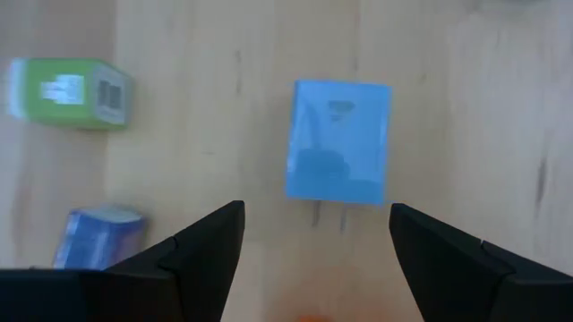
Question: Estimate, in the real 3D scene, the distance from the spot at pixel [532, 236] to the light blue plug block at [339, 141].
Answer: About 11.6 cm

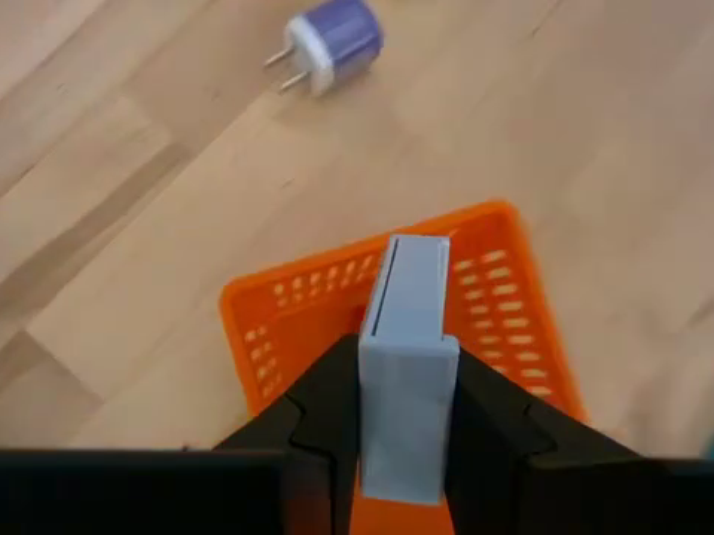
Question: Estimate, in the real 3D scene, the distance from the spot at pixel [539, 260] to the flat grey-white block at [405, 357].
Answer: About 18.4 cm

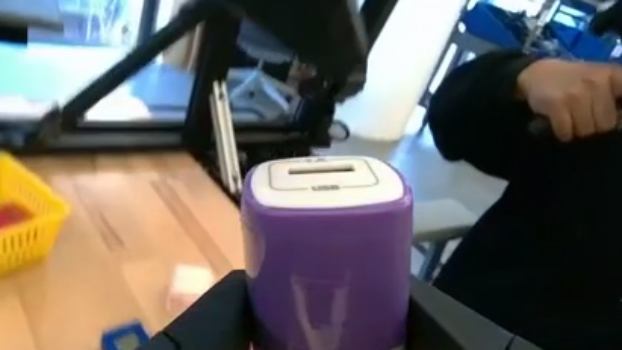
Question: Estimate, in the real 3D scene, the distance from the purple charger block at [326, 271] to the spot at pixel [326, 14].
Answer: About 7.3 cm

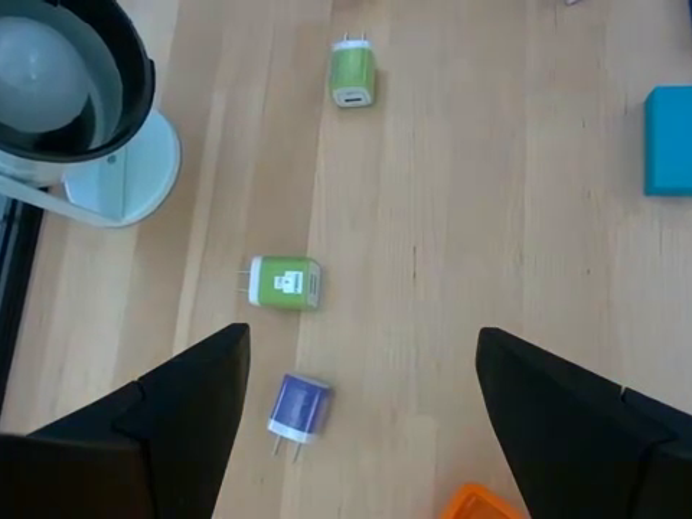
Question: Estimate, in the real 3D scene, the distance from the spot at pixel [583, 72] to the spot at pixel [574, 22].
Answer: About 3.8 cm

